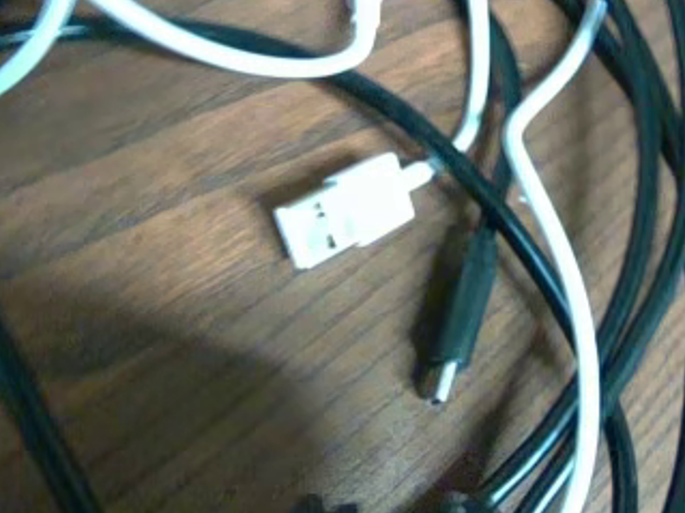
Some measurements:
The small white plug at (357,211) is roughly 1.5 centimeters across.
The small white plug at (357,211) appears at a camera distance of 13.7 centimeters.
